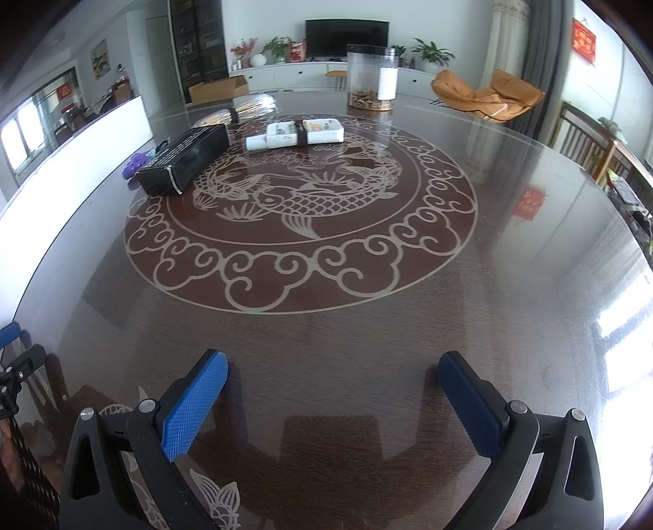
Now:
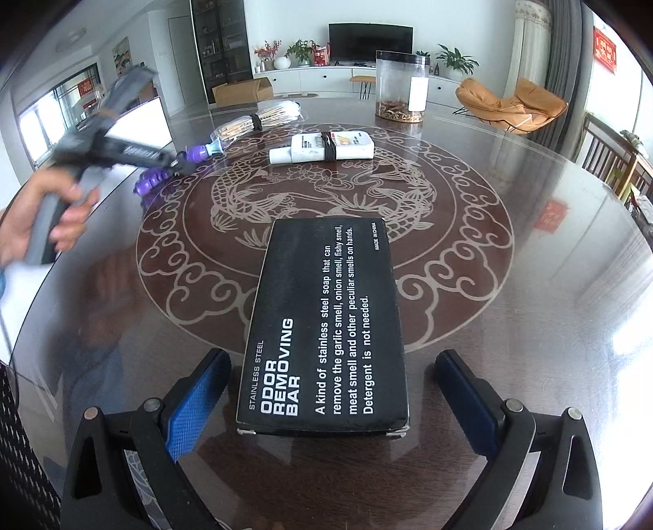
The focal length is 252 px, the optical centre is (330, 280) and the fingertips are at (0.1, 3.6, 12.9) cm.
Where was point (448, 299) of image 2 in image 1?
[412, 254]
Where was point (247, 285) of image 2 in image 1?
[228, 251]
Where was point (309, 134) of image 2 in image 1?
[283, 123]
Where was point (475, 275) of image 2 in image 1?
[438, 234]
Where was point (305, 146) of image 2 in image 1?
[280, 132]
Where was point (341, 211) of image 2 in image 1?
[312, 186]
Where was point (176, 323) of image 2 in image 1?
[163, 290]
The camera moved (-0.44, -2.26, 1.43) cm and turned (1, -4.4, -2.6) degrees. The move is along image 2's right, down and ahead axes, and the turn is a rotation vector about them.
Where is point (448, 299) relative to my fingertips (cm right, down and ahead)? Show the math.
Match in image 1: (412, 254)
Lens distortion: small
Without the rotation = (412, 254) rotated by (-1, 4.4, 2.6) degrees = (435, 262)
Parallax in y = 262 - 299 = -37 px
Pixels from centre = 262 - 280 = -18 px
Depth = (focal length * move down - pixels from centre * move ahead) / parallax = (252 * (-2.26) - (-18) * 1.43) / (-37) = (-569.52 - (-25.74)) / (-37) = -543.78 / (-37) = 14.7 cm
Right of the camera ≈ 7.5 cm
Down from the camera ≈ 1.2 cm
From the fingertips = (right, down, depth) - fingertips = (7.5, 1.2, 14.7) - (0.1, 3.6, 12.9) = (7.4, -2.4, 1.8) cm
If I closed now, would that point be between the fingertips? no
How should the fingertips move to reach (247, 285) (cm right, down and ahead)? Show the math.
Match in image 1: (228, 251)
Lens distortion: too large to triangulate
Depth ≈ 14.9 cm
Right of the camera ≈ -5.1 cm
Down from the camera ≈ 0.3 cm
From the fingertips = (right, down, depth) - fingertips = (-5.1, 0.3, 14.9) - (0.1, 3.6, 12.9) = (-5.2, -3.3, 2.0) cm
If I closed now, would that point be between the fingertips? no
